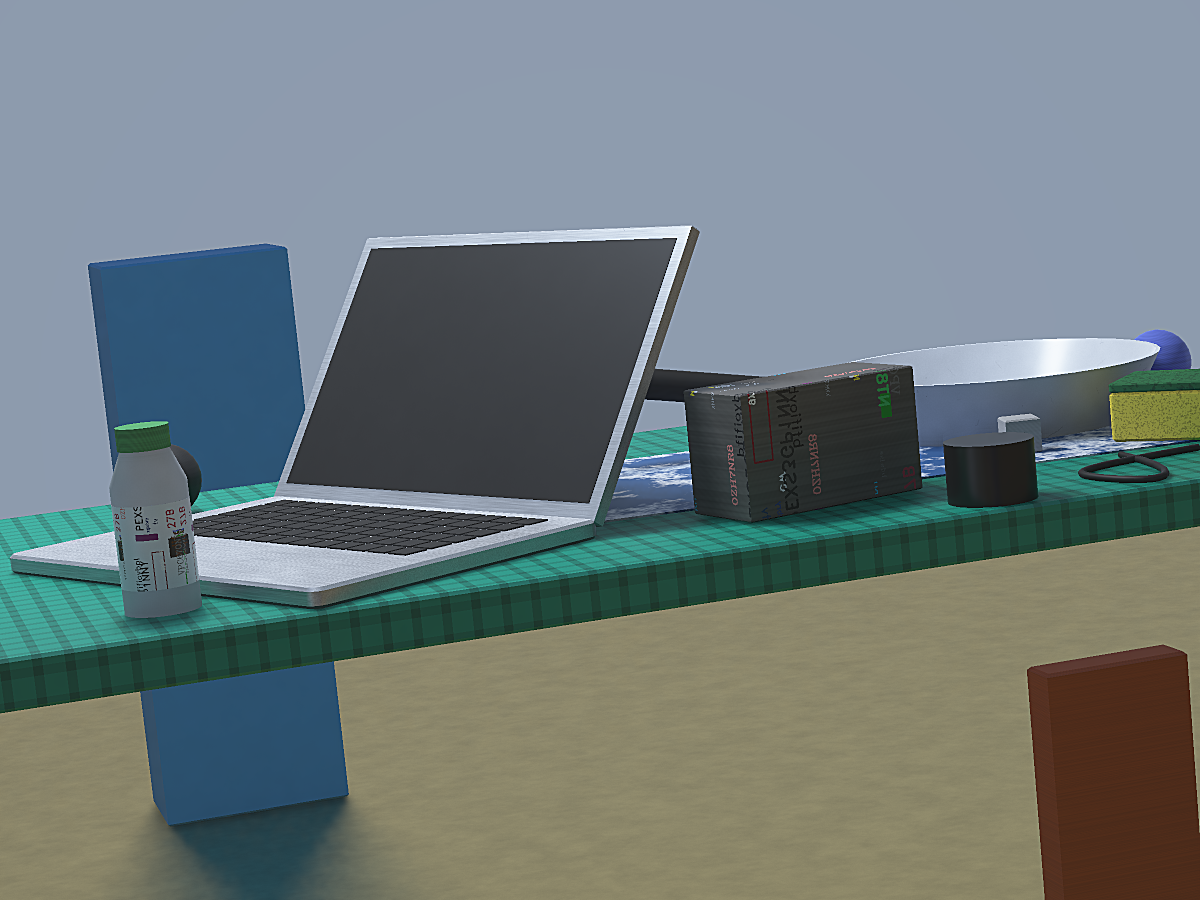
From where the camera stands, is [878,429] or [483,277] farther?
[483,277]

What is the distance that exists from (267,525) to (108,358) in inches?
118.72

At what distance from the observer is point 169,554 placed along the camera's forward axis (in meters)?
1.517

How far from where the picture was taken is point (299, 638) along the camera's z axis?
148.5 centimetres

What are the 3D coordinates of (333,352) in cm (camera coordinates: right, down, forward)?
(-18.3, -6.7, 188.2)

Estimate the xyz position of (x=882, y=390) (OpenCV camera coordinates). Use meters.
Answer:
(0.172, -0.036, 1.669)

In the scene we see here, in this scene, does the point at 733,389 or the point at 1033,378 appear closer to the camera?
the point at 733,389

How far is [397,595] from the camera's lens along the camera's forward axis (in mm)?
1513

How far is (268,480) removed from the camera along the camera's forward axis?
472.8 centimetres

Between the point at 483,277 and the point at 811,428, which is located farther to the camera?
the point at 483,277

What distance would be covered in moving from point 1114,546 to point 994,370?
4506mm

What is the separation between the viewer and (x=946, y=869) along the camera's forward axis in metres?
4.058

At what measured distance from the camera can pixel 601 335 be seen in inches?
66.71

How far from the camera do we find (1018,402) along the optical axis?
6.002ft

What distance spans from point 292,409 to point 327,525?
3.049m

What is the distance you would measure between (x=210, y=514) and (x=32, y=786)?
11.395ft

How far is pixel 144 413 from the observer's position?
4.655m
